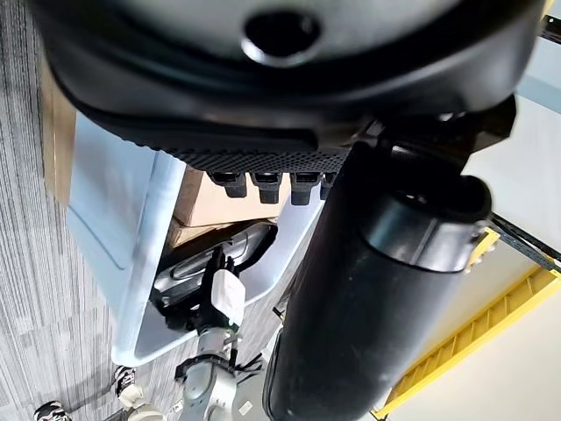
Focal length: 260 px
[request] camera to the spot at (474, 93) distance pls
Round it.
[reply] Roughly 0.05 meters
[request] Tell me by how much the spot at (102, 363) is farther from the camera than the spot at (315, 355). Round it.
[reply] Roughly 0.99 meters
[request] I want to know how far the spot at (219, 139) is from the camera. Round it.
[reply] Roughly 0.06 meters
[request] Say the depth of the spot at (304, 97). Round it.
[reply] Roughly 0.05 meters
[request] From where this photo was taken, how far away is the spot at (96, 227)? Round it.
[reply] Roughly 0.40 meters
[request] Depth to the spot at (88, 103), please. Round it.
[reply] Roughly 0.06 meters
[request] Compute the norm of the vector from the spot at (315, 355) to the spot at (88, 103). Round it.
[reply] Roughly 0.08 meters
